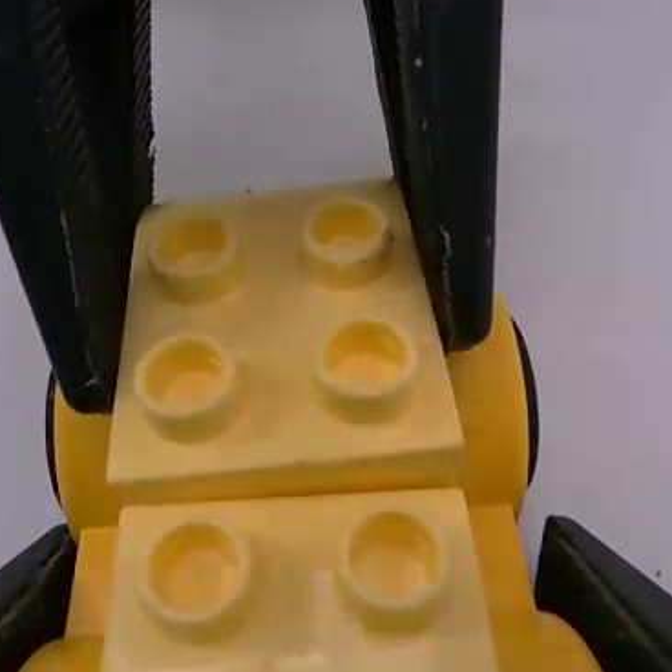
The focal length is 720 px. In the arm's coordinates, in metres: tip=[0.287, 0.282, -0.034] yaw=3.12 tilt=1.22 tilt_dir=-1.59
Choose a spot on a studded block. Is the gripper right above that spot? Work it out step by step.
Studded block: at (282, 336)
Going straight down, the gripper lands at: (315, 563)
Offset right in the image ≈ -0.003 m
Offset up in the image ≈ 0.005 m
Image right, in the arm's axes = (cos(yaw), sin(yaw)) = (cos(3.12), sin(3.12)) = (-1.000, 0.022)
Image up, in the arm's axes = (-sin(yaw), cos(yaw)) = (-0.022, -1.000)
Move = offset right × image right + offset up × image up = -0.003 × (-1.000, 0.022) + 0.005 × (-0.022, -1.000) = (0.003, -0.005) m
New position = tip + move = (0.287, 0.282) + (0.003, -0.005) = (0.290, 0.277) m
Distance to move = √(0.003² + (-0.005)²) = 0.006 m
Lined up (within 0.02 m)? 0.006 < 0.02, so yes
